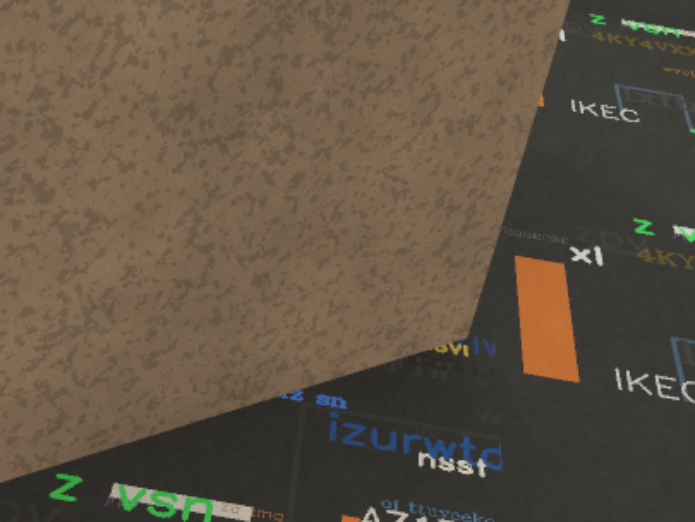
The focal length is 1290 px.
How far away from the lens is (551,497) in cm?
42.2

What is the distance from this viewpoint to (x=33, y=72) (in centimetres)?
30.7

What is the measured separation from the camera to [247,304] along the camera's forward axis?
40.1 cm

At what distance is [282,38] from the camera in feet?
1.135

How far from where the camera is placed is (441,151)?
0.411 m

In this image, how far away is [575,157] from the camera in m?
0.603

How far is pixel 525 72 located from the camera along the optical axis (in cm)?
41.1

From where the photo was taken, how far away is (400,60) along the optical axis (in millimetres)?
377

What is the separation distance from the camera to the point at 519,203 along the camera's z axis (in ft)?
1.846
